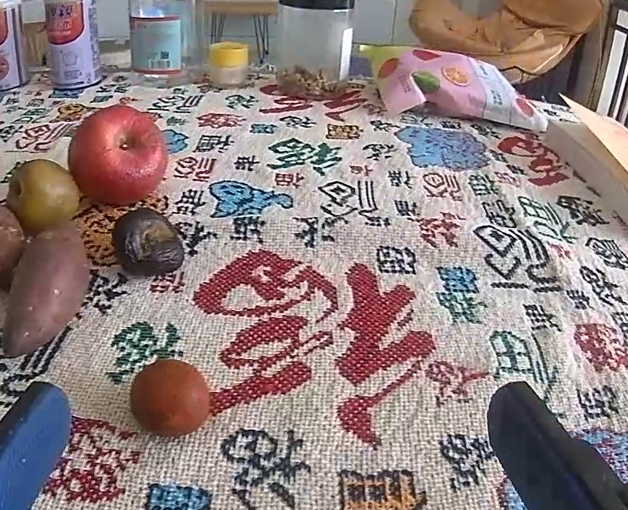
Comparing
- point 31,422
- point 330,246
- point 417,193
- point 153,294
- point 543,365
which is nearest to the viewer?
point 31,422

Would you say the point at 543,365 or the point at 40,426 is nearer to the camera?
the point at 40,426

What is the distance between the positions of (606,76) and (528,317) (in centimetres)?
227.5

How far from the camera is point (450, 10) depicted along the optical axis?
6.309 ft

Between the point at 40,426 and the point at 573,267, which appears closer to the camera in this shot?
the point at 40,426

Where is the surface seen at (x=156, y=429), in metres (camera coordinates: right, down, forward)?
(-0.059, 0.066, 0.172)

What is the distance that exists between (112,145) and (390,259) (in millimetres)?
184

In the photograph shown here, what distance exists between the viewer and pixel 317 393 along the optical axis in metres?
0.21

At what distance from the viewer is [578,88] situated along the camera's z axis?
214.8 cm

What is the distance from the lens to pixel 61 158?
14.44 inches

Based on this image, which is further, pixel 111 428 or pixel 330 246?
pixel 330 246

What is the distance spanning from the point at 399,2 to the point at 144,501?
2985mm

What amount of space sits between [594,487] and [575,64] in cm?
259.3

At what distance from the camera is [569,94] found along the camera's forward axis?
2.22 meters

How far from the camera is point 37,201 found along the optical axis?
259mm

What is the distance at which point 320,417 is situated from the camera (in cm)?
19.7

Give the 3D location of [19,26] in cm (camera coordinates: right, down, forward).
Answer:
(-36.8, -28.9, 49.6)

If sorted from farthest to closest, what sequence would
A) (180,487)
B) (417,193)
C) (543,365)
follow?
(417,193)
(543,365)
(180,487)

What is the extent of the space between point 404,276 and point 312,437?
121 mm

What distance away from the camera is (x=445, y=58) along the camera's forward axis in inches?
20.22

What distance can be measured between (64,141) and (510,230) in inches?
14.55

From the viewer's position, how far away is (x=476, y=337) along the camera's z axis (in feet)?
0.80

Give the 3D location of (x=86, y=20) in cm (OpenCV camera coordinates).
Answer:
(-25.8, -27.0, 47.9)
